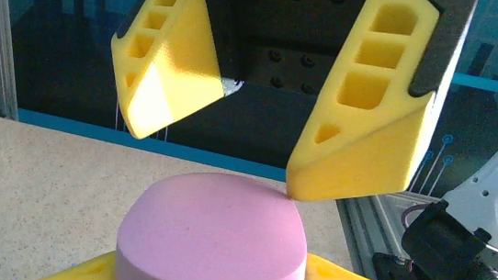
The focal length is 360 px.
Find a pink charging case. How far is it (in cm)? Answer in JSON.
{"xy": [210, 246], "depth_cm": 6.6}
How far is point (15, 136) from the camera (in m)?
0.67
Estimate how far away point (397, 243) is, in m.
0.55
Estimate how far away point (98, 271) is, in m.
0.07
